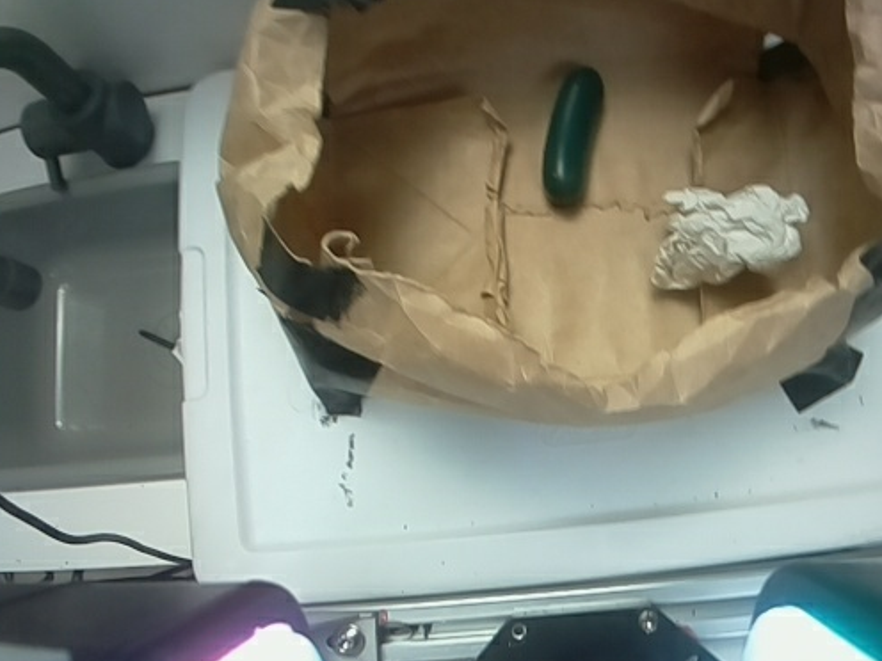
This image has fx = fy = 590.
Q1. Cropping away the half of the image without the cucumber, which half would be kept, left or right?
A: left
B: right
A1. B: right

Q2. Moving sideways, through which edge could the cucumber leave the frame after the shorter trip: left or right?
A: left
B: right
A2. B: right

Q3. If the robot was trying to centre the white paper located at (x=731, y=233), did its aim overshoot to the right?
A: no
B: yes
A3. A: no

